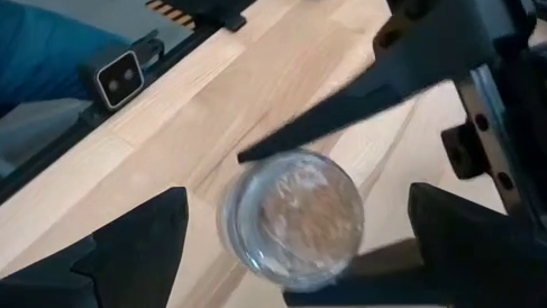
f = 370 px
* **farther object (point [401, 53] | point [219, 89]):** Point [219, 89].
* **closest to lens, point [171, 177] or point [226, 283]:** Point [226, 283].
* **point [211, 142] distance from viewpoint:** 0.323 m.
* **point [447, 77] depth from viewpoint:** 0.104 m.
* **point [188, 116] depth estimate:** 0.336 m.
* **point [188, 116] ↔ point [219, 89] distance:** 0.045 m.
* **Distance (point [401, 53], point [211, 142]):** 0.236 m.
